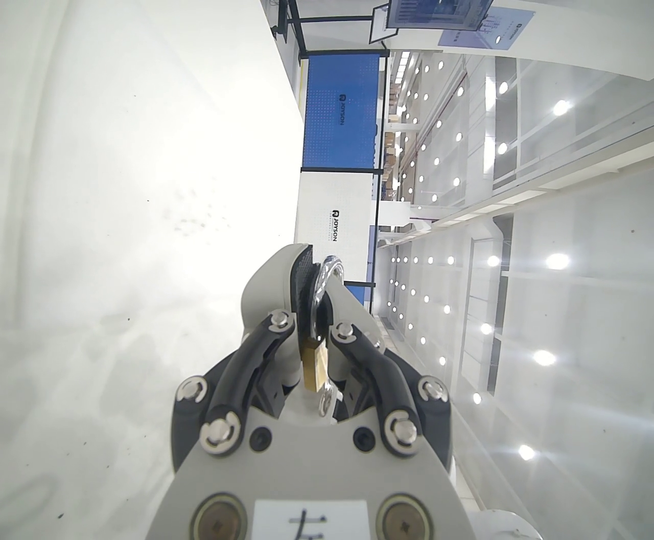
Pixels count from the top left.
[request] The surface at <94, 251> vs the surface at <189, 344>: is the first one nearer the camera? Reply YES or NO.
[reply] YES.
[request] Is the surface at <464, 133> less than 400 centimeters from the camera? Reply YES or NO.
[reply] NO.
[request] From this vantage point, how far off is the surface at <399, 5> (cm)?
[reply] 180
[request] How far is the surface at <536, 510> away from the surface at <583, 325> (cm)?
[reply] 514
